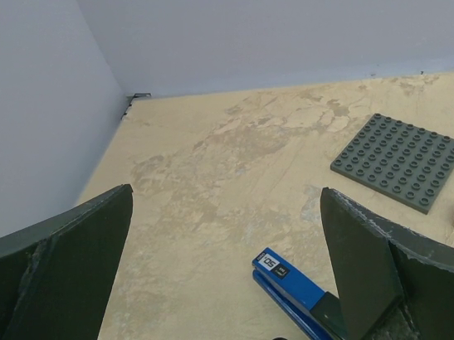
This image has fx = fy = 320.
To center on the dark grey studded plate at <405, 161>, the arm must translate right.
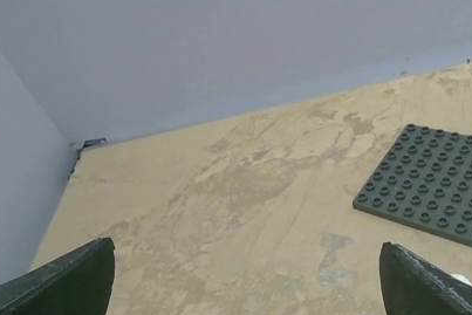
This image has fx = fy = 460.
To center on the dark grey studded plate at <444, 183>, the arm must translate right.
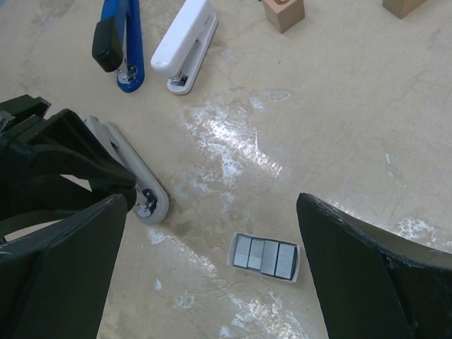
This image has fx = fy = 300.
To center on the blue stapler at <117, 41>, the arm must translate left.
